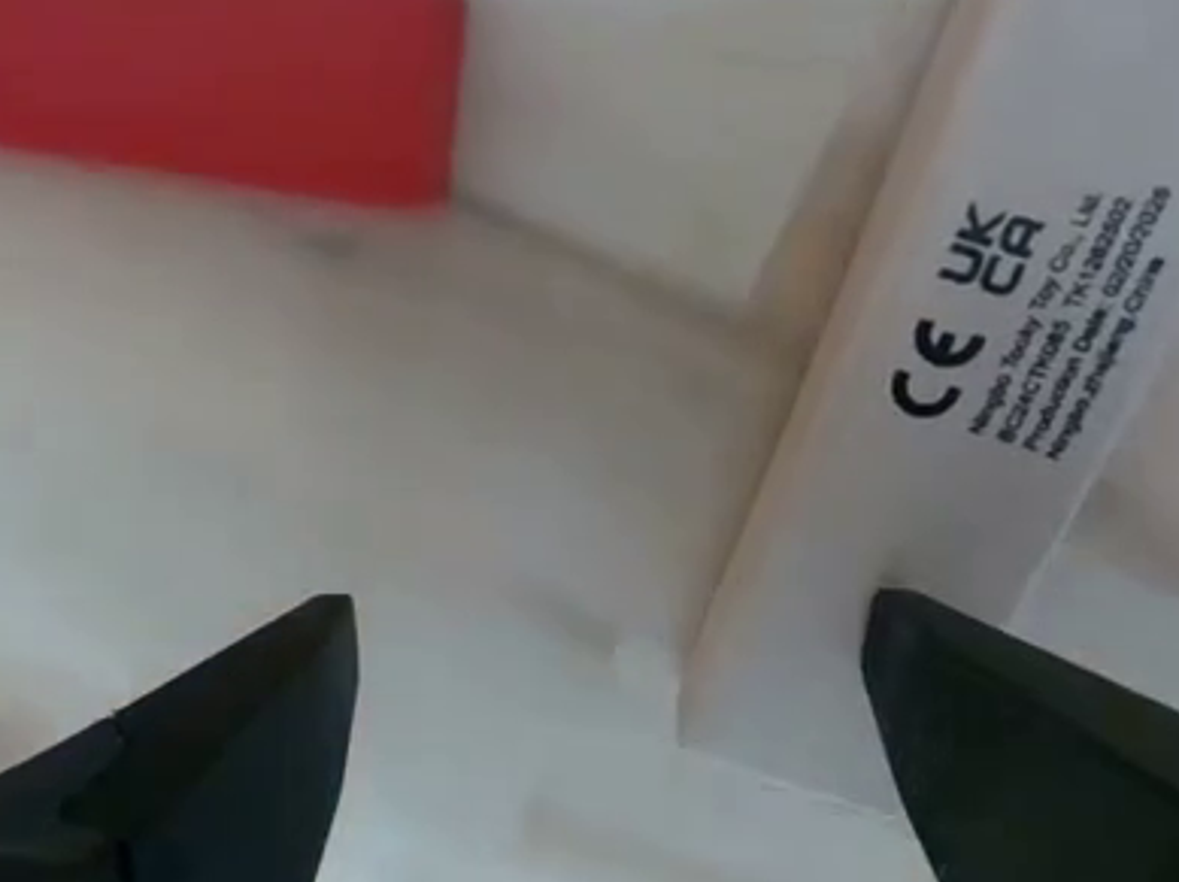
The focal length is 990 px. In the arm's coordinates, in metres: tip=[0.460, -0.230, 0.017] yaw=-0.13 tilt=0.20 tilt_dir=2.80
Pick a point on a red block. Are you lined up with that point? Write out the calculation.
Red block: pixel (177, 53)
Going straight down, the gripper lands at: (638, 581)
Gap right in the image ~ -0.045 m
Gap up in the image ~ 0.060 m
Image right, in the arm's axes = (cos(yaw), sin(yaw)) = (cos(-0.13), sin(-0.13)) = (0.992, -0.130)
Image up, in the arm's axes = (-sin(yaw), cos(yaw)) = (0.130, 0.992)
Move = gap right * image right + gap up * image up = -0.045 * (0.992, -0.130) + 0.060 * (0.130, 0.992) = (-0.037, 0.065) m
Goal = tip + move = (0.460, -0.230) + (-0.037, 0.065) = (0.423, -0.165) m
Distance to move = sqrt((-0.037)**2 + 0.065**2) = 0.075 m
Lined up (within 0.02 m)? 0.075 >= 0.02, so no
